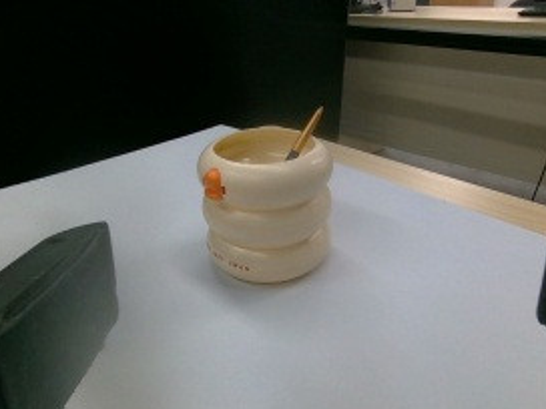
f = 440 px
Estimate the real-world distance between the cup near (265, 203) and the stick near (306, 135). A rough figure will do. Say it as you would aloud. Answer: eight centimetres
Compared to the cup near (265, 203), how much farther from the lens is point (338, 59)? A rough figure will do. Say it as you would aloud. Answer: one hundred ten centimetres
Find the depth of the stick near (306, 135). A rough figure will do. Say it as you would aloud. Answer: thirty-four centimetres
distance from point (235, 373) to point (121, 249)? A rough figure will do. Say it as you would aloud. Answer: eighteen centimetres
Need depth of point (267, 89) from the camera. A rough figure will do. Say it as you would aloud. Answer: one hundred twenty-four centimetres
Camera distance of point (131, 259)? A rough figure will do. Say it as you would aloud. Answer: thirty-eight centimetres
